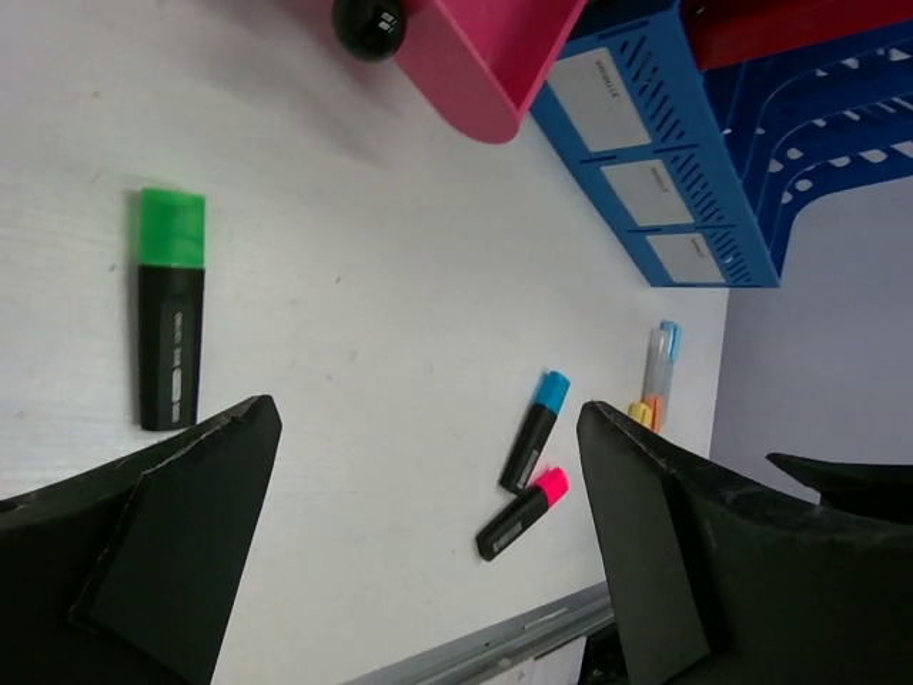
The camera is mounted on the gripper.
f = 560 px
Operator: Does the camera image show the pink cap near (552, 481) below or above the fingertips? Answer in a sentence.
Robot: In the camera image, the pink cap near (552, 481) is below the fingertips.
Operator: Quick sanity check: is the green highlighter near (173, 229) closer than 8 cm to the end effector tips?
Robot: no
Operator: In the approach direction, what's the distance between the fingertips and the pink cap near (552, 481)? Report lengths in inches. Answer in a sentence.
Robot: The approach-axis offset between the TCP and the pink cap near (552, 481) is 5.2 in.
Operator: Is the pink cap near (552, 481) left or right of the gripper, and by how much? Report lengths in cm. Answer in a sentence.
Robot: Lining my fingers up with the pink cap near (552, 481) takes a sideways move of 9.5 cm to the right.
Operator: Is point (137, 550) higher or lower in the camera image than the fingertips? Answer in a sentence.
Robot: Point (137, 550) is lower in the camera image.
